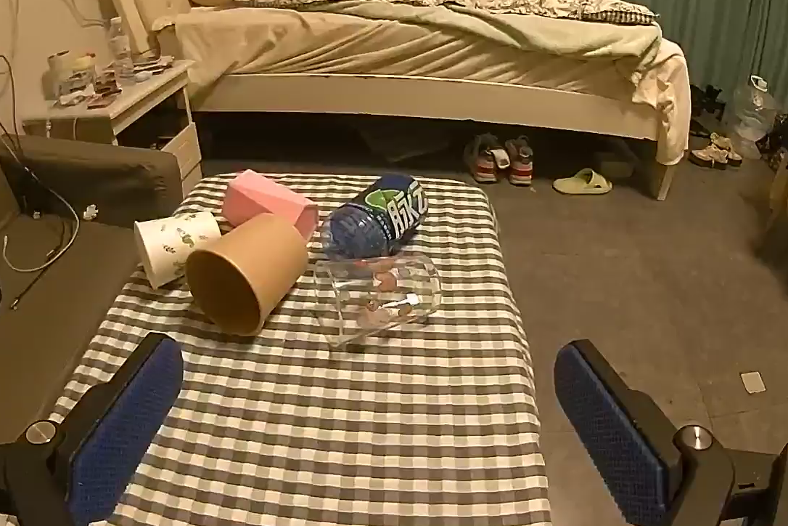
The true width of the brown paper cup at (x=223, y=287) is 3 in.
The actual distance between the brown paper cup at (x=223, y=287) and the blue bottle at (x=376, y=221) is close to 6 in.
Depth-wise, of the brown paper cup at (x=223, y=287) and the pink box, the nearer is the brown paper cup.
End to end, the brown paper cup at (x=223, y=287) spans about 4 in.
